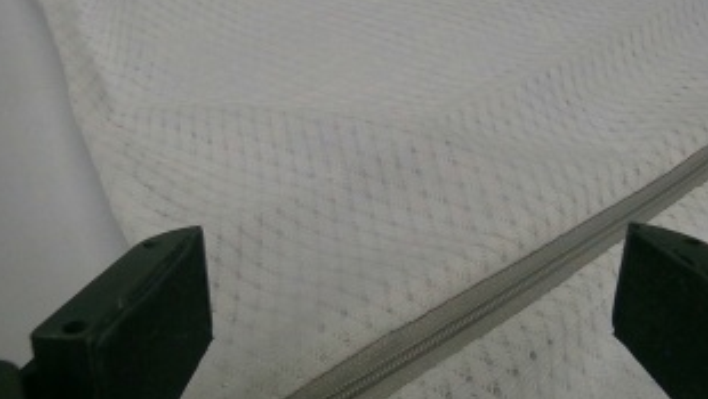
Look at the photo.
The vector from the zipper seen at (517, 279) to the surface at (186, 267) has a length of 0.096 m.
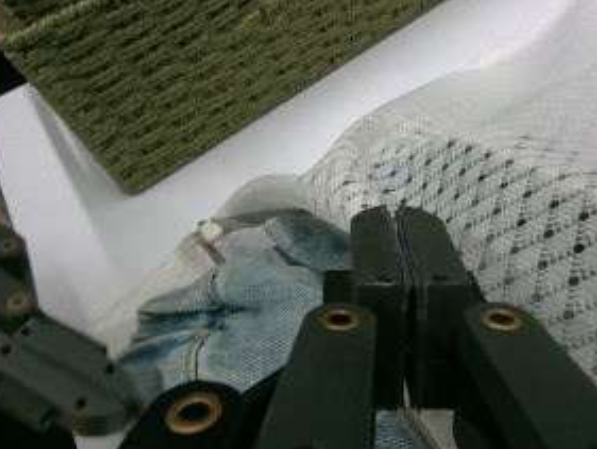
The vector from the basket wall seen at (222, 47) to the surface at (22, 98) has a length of 0.285 m.
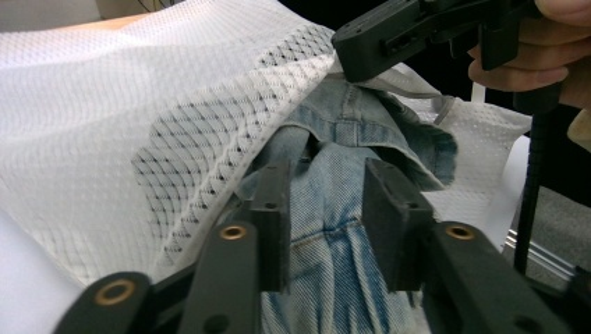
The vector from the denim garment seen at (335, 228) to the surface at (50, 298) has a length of 0.165 m.
